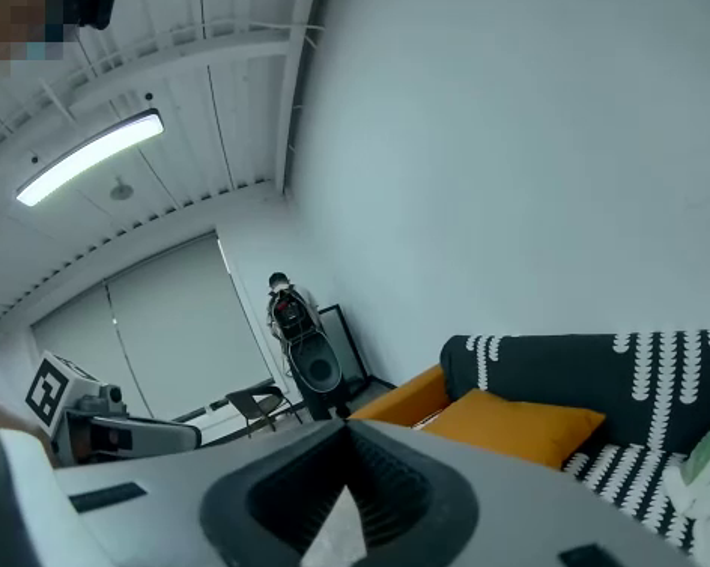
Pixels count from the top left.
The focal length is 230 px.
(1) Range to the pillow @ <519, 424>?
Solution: 500 millimeters.
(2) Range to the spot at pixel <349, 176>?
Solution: 1576 millimeters.
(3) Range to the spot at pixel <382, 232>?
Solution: 1424 millimeters.
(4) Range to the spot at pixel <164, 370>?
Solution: 2222 millimeters.
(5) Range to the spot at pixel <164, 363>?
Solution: 2242 millimeters.
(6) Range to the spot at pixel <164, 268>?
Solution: 2477 millimeters.
